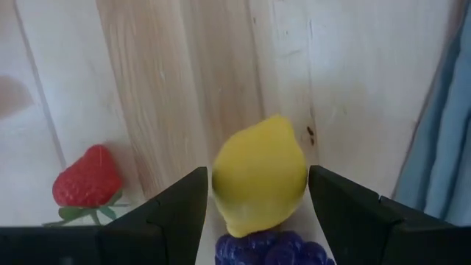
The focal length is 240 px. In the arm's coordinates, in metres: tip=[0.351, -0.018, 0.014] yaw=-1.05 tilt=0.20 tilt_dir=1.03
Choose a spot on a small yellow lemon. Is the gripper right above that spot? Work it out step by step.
Small yellow lemon: at (259, 174)
Going straight down, the gripper lands at: (259, 174)
Error right in the image ≈ 0.000 m
Error up in the image ≈ 0.006 m
Image right, in the arm's axes = (cos(yaw), sin(yaw)) = (cos(-1.05), sin(-1.05)) = (0.498, -0.867)
Image up, in the arm's axes = (-sin(yaw), cos(yaw)) = (0.867, 0.498)
Move = error right × image right + error up × image up = 0.000 × (0.498, -0.867) + 0.006 × (0.867, 0.498) = (0.005, 0.003) m
Target = tip + move = (0.351, -0.018) + (0.005, 0.003) = (0.356, -0.015) m
Length of the move = √(0.005² + 0.003²) = 0.006 m
Lined up (within 0.02 m)? 0.006 < 0.02, so yes
